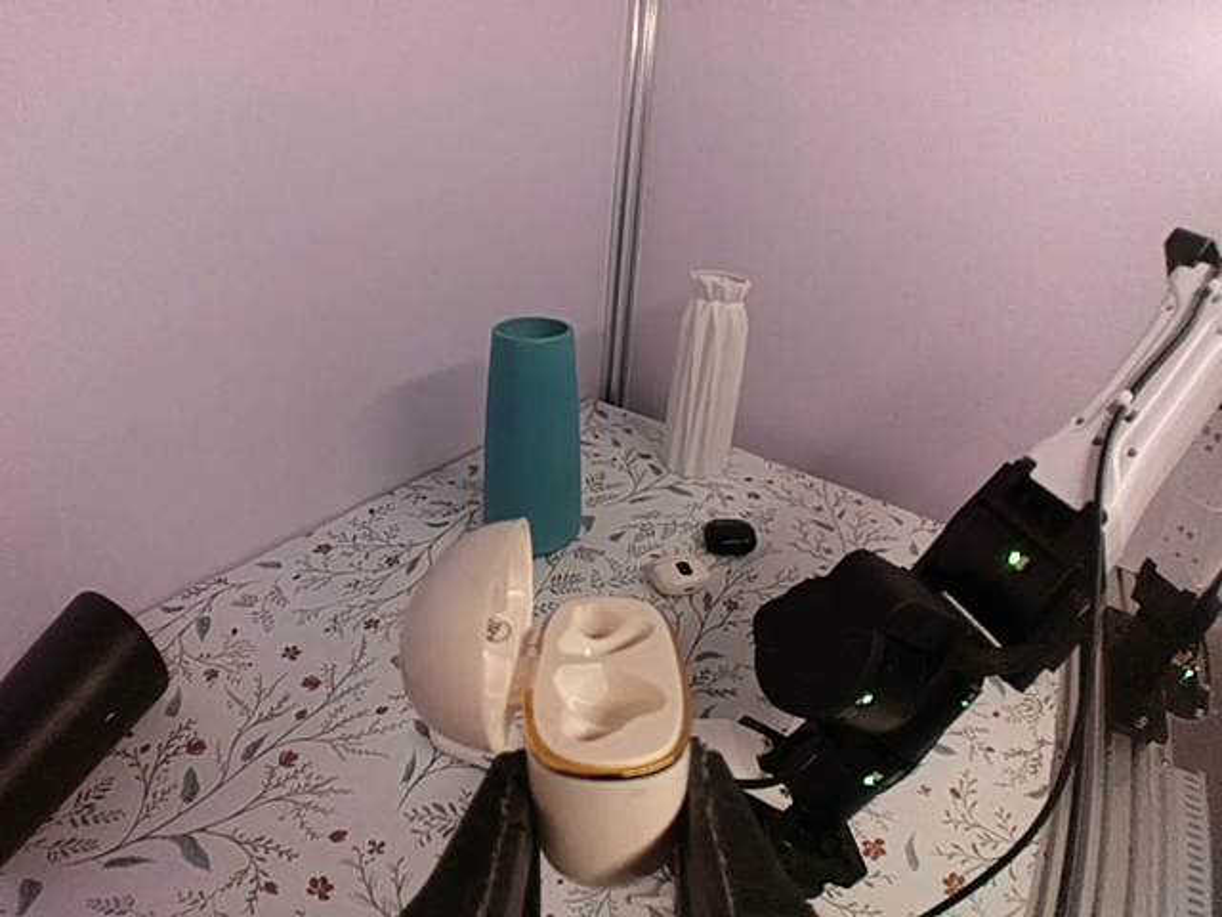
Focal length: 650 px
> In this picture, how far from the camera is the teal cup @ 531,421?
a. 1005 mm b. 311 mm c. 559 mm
c. 559 mm
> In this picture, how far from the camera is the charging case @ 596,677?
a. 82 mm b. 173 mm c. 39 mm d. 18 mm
a. 82 mm
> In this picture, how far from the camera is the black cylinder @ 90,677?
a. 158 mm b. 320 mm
b. 320 mm
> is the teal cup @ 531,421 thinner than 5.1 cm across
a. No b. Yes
a. No
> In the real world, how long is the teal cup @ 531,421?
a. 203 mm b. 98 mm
a. 203 mm
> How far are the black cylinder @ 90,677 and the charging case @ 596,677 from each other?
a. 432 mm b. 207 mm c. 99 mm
a. 432 mm
